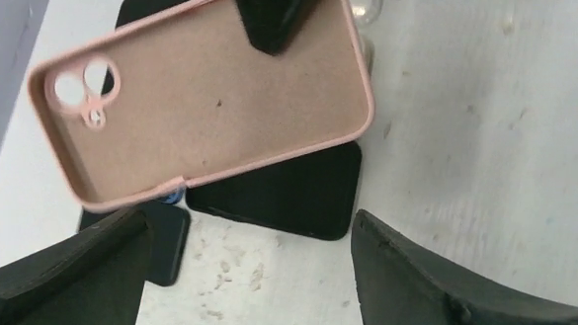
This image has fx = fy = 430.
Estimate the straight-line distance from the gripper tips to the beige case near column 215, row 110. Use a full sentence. From the fingertips, the distance to the beige case near column 215, row 110 comes to 62 mm.
